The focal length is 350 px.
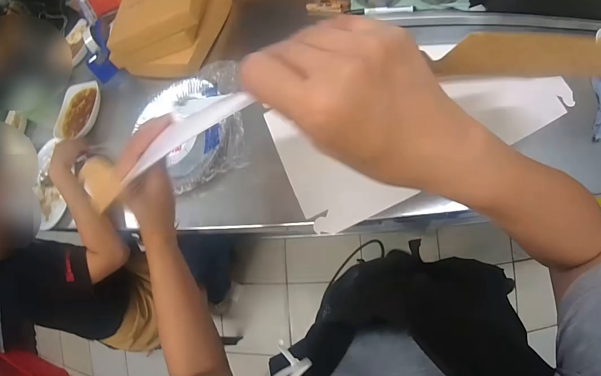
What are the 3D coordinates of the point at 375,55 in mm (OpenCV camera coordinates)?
(32, -58, 141)

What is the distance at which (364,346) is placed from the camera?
292 millimetres

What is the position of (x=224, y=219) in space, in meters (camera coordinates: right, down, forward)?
(-0.127, 0.052, 0.563)

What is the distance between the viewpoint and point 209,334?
38.7 cm

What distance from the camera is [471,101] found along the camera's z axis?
502 mm

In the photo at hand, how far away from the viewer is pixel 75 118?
72.4cm

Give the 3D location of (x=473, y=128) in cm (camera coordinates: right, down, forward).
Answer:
(9.0, -3.1, 16.3)

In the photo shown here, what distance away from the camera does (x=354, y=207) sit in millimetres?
514

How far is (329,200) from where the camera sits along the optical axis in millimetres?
527

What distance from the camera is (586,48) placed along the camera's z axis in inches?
17.10

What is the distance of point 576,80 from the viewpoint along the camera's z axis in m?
0.463

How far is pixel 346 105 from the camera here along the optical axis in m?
0.141
